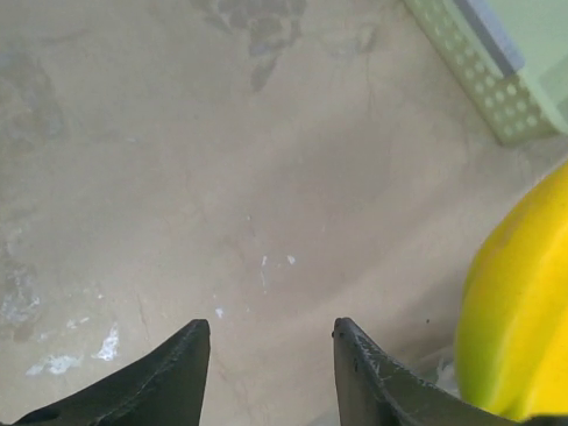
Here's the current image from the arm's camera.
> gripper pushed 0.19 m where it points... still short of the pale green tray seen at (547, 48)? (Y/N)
Y.
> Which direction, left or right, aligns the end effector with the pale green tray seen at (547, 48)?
right
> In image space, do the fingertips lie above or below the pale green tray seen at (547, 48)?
Below.
